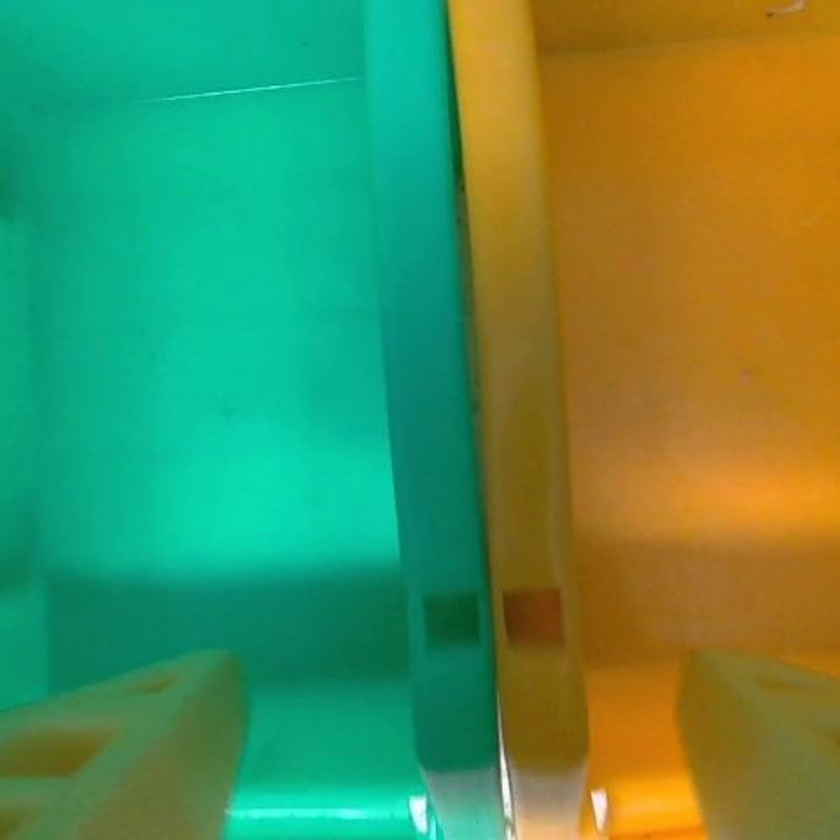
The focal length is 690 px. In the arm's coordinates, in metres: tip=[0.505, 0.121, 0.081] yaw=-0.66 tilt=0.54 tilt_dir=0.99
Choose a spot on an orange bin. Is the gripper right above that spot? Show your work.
Orange bin: at (769, 184)
Going straight down, the gripper lands at: (460, 681)
Gap right in the image ≈ 0.070 m
Gap up in the image ≈ 0.095 m
Image right, in the arm's axes = (cos(yaw), sin(yaw)) = (cos(-0.66), sin(-0.66)) = (0.790, -0.613)
Image up, in the arm's axes = (-sin(yaw), cos(yaw)) = (0.613, 0.790)
Move = gap right × image right + gap up × image up = 0.070 × (0.790, -0.613) + 0.095 × (0.613, 0.790) = (0.114, 0.032) m
Goal = tip + move = (0.505, 0.121) + (0.114, 0.032) = (0.619, 0.153) m
Length of the move = √(0.114² + 0.032²) = 0.118 m
Lined up (within 0.02 m)? 0.118 ≥ 0.02, so no
